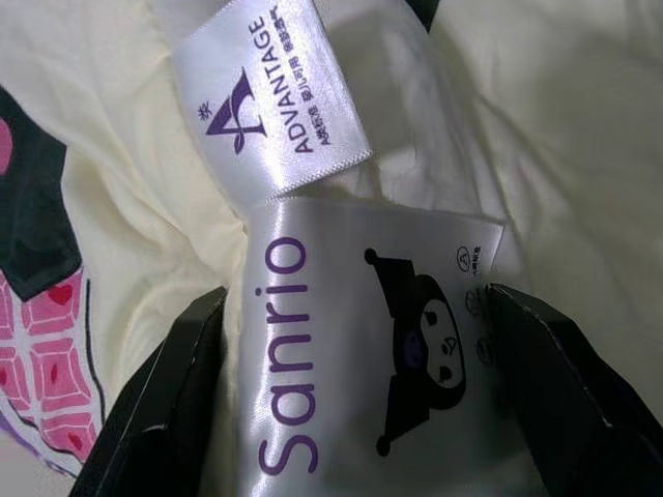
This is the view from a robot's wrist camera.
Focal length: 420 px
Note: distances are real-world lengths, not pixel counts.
For the log: distance between point (59, 24) and point (220, 19)? Tell me briefly.
Just about 3 inches.
Which is closest to the camera between the white label located at (352, 341) and point (111, 238)? Tell me briefly.
The white label located at (352, 341).
Please report the distance between the lens and point (597, 282). Tell me briefly.
Depth: 6 inches.
